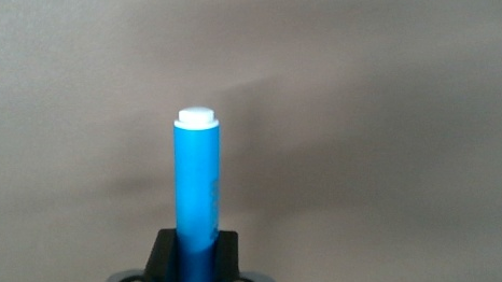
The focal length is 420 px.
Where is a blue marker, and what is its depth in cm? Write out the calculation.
Location: (197, 127)
Endpoints: (177, 234), (217, 234)
Size in the image = 217 - 177 = 40 px
Physical size ≈ 1.4 cm
Distance from the camera = focal length × physical size / size in the image = 420 × 1.4 / 40 = 14.7 cm
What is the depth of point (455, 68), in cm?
19.3
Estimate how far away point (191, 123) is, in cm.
14.3
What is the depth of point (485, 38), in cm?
19.0
